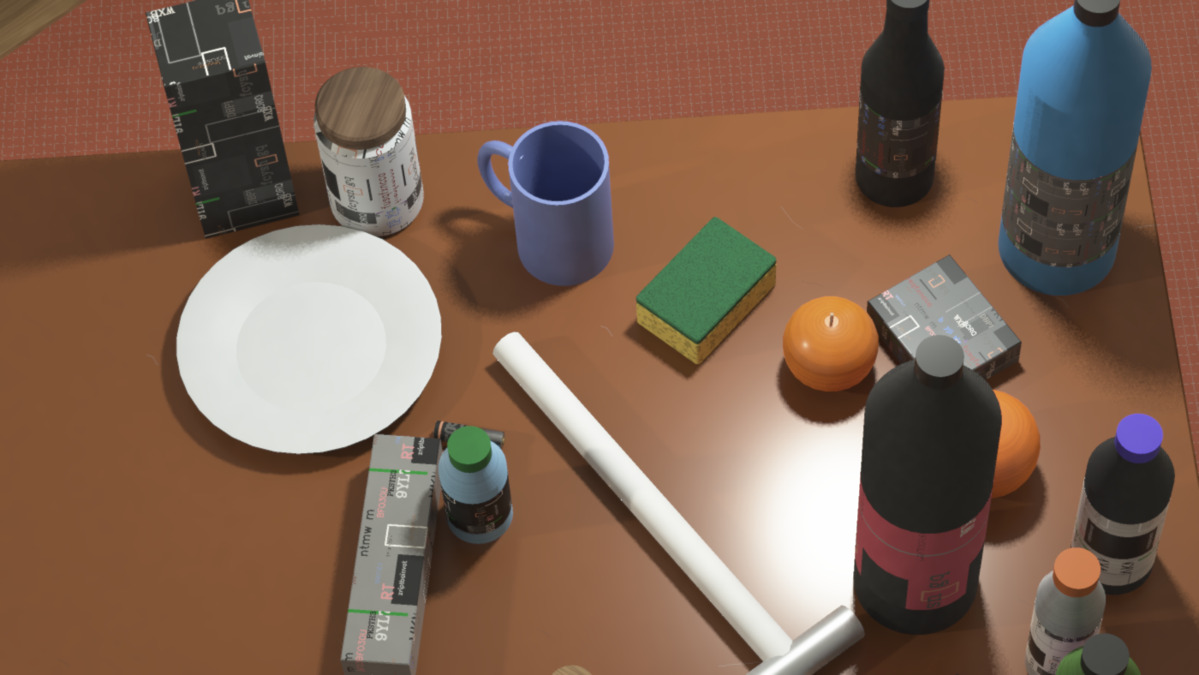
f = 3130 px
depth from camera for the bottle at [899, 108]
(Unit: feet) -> 7.4 feet.
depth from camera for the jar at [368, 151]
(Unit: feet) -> 7.4 feet.
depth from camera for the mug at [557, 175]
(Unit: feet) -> 7.7 feet.
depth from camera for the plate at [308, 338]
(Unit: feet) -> 7.6 feet.
